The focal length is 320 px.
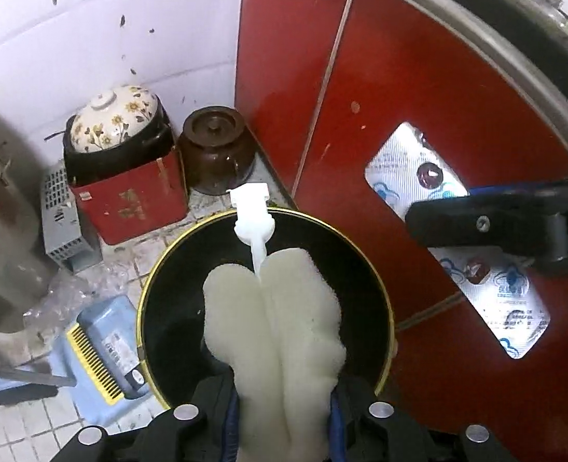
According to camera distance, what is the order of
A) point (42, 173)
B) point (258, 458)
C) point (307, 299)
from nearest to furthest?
1. point (258, 458)
2. point (307, 299)
3. point (42, 173)

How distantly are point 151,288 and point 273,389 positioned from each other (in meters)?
0.231

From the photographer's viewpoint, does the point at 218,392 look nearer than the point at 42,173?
Yes

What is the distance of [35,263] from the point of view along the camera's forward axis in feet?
2.040

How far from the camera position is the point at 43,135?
25.96 inches

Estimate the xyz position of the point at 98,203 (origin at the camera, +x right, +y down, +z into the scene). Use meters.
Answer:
(-0.427, -0.075, 0.650)

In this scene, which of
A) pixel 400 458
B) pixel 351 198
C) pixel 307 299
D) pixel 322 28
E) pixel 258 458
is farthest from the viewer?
pixel 351 198

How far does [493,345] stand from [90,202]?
80.8 centimetres

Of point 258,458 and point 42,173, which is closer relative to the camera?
point 258,458

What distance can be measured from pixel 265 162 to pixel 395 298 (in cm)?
60.9

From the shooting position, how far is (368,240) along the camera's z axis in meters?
0.558

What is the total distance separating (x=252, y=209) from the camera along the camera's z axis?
5.36 inches

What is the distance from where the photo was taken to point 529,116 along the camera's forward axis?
0.213 metres

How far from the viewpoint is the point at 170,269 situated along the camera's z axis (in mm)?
307

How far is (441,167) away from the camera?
123mm

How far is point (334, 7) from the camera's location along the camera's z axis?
15.26 inches

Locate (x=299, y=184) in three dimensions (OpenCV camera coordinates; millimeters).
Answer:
(35, -108, 736)

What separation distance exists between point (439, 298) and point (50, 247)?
0.831 meters

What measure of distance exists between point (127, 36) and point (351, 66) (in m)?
0.541

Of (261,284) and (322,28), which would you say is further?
(322,28)

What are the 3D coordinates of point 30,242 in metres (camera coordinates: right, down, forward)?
(-0.623, 0.005, 0.604)

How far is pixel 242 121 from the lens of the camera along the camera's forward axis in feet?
2.664

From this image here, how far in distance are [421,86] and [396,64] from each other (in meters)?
0.049
